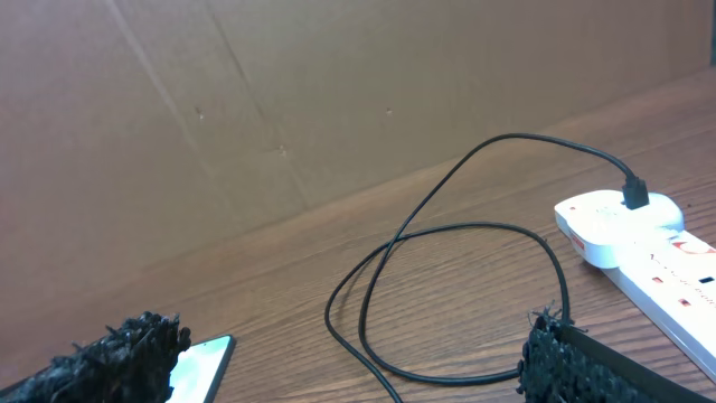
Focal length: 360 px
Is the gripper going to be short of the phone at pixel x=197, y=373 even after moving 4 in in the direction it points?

Yes.

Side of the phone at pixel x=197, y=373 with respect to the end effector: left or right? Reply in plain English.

Left, judging by the image.

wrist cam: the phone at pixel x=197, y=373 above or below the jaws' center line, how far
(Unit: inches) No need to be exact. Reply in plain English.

10 in down in the tool frame.

